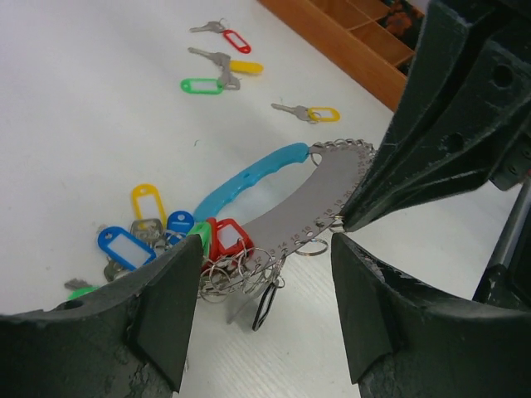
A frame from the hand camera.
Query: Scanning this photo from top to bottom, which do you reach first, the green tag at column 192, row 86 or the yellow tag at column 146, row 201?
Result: The green tag
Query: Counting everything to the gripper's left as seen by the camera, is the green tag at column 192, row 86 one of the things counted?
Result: Yes
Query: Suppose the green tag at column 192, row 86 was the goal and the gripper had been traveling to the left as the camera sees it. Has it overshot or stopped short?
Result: Stopped short
